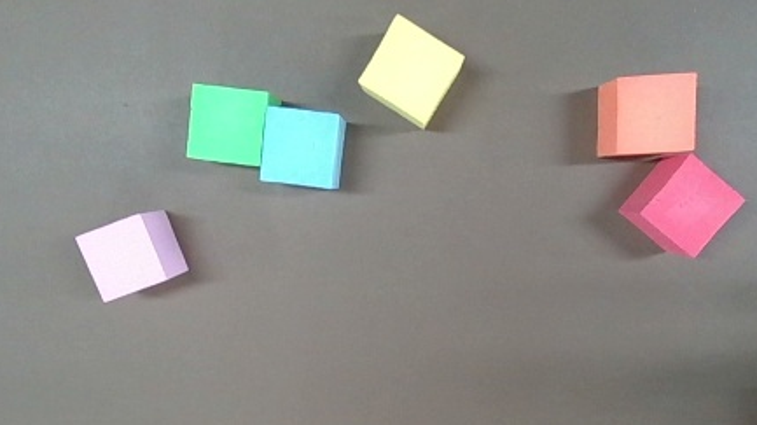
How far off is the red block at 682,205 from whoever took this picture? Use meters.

0.544 meters

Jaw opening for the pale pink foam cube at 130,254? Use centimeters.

7.9 centimeters

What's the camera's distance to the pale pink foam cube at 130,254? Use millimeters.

567 millimeters

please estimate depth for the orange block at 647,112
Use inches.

20.9 inches

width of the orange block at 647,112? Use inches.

2.9 inches

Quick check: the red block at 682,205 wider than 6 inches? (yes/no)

no

